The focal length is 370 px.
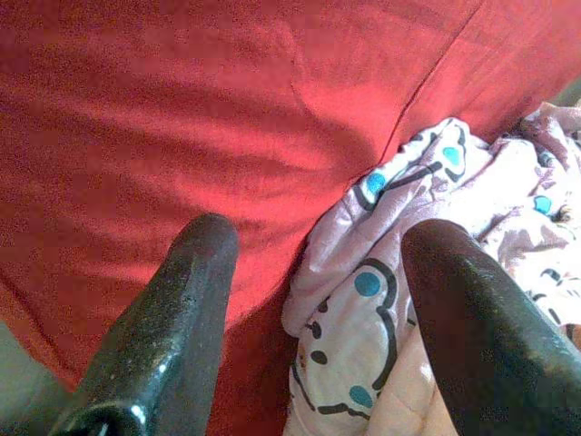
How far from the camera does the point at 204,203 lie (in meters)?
0.185

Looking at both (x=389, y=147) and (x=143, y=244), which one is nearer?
(x=143, y=244)

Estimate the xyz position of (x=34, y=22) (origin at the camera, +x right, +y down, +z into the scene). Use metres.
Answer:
(-0.069, -0.053, 0.098)

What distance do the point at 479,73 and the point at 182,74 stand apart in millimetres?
325

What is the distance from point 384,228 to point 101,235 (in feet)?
0.960

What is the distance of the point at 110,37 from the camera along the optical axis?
0.353ft

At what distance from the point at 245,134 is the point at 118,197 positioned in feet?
0.201

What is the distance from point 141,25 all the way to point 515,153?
52.7 cm

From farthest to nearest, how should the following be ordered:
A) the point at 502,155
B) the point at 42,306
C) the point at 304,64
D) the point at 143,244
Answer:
the point at 502,155, the point at 42,306, the point at 143,244, the point at 304,64

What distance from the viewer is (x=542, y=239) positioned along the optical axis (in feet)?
1.345

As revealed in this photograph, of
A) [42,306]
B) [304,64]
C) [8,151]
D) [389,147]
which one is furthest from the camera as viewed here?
[389,147]

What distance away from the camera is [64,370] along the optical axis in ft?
1.007

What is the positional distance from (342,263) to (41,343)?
0.278 m

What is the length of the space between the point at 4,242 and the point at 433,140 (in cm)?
41.1

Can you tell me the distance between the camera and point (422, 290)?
0.094 meters

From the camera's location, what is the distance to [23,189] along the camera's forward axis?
0.139 m

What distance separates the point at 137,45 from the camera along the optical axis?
112mm

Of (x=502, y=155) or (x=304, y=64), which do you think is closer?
(x=304, y=64)

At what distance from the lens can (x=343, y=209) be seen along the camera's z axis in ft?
1.282

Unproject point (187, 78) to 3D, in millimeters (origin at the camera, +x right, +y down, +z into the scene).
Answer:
(-36, -49, 128)

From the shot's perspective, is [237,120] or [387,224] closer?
[237,120]

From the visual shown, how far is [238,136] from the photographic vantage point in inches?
6.39

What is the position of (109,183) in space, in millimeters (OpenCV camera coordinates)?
(-74, -15, 149)
